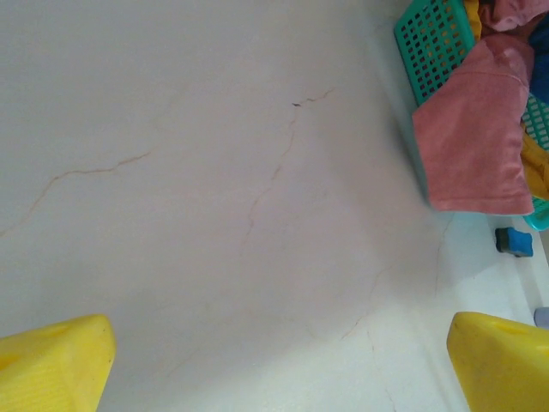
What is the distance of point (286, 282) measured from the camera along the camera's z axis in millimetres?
319

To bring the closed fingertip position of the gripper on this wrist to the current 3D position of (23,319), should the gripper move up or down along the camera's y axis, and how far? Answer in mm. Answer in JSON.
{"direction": "down", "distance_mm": 39}

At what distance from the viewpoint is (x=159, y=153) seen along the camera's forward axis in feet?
0.919

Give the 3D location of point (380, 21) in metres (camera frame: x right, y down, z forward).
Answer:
(0.147, -0.257, 0.466)

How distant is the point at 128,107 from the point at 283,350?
0.249 metres

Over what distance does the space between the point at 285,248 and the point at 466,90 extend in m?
0.260

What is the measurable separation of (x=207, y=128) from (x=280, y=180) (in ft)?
0.284

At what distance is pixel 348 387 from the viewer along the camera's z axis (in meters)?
0.332

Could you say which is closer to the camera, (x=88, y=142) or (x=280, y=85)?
(x=88, y=142)

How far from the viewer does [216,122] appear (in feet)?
1.024

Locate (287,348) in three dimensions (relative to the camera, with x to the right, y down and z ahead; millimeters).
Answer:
(12, 131, 306)

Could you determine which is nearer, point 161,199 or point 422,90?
point 161,199

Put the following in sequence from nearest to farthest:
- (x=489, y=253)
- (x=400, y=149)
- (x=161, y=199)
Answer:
1. (x=161, y=199)
2. (x=400, y=149)
3. (x=489, y=253)

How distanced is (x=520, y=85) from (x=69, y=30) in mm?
431

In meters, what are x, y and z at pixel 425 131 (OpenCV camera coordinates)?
(0.174, -0.085, 0.386)

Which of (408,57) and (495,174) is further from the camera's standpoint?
(408,57)

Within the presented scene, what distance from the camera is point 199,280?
27.8cm

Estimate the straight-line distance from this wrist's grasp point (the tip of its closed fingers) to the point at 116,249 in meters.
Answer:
0.199

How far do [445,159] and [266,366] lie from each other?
0.298 metres

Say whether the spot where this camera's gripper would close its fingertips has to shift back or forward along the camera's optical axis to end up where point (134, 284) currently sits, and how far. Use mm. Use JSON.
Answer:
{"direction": "forward", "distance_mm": 160}

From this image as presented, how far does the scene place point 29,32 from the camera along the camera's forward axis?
248 millimetres

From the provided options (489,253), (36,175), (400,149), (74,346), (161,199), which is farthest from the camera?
(489,253)

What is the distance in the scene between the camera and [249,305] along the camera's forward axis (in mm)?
296

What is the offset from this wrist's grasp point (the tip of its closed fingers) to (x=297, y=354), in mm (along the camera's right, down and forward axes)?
(19, 102, 217)

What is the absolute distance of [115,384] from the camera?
0.235m

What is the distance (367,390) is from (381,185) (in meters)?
0.226

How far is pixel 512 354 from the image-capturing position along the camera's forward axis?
0.070 metres
